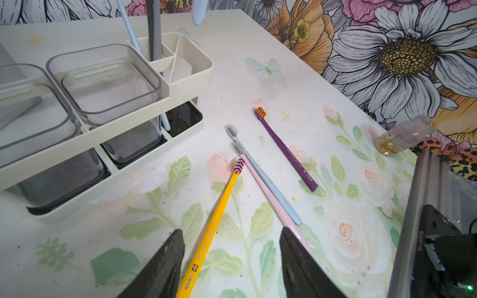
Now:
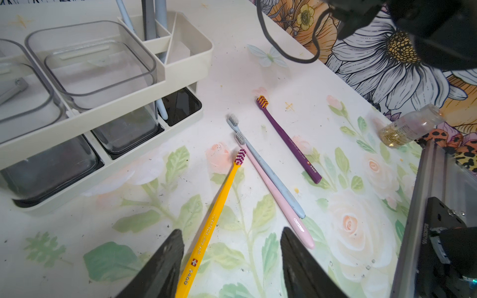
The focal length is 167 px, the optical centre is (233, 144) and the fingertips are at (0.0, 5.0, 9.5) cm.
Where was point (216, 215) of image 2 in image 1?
[216, 222]
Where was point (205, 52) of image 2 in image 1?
[206, 70]
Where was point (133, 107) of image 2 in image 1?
[139, 121]
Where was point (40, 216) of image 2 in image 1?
[50, 223]
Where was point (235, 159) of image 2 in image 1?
[234, 168]
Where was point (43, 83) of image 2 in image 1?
[60, 102]
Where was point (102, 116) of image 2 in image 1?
[111, 131]
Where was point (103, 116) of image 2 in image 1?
[113, 130]
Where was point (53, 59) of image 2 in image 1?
[68, 79]
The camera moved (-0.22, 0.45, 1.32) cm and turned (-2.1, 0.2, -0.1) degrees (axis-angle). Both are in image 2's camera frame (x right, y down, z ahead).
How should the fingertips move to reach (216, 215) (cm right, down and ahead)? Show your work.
Same point in image 1: (216, 222)
Lens distortion: small
Without the rotation = (216, 222) rotated by (2.1, -0.2, 0.1) degrees = (216, 215)
Parallax in x = 216 - 216 = 0 px, too small to triangulate
Estimated depth ≈ 20.7 cm
Right of the camera ≈ -2.1 cm
Down from the camera ≈ 8.2 cm
Offset = (right, down, depth) - fingertips = (-2.1, 8.2, 20.7) - (0.0, 5.0, 9.5) = (-2.1, 3.2, 11.2) cm
Between the fingers? no
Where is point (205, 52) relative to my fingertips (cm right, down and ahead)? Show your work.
Same point in image 1: (206, 70)
Lens distortion: small
Without the rotation = (206, 70) rotated by (2.1, -0.2, 0.1) degrees = (205, 62)
Parallax in y = 62 - 52 = 10 px
Pixels from centre = 62 - 144 = -82 px
Depth = (focal length * move down - pixels from centre * move ahead) / parallax = (167 * 0.45 - (-82) * 1.32) / 10 = (75.15 - (-108.24)) / 10 = 183.39 / 10 = 18.3 cm
Right of the camera ≈ -3.0 cm
Down from the camera ≈ -9.4 cm
Offset = (right, down, depth) - fingertips = (-3.0, -9.4, 18.3) - (0.0, 5.0, 9.5) = (-3.0, -14.4, 8.8) cm
Between the fingers? no
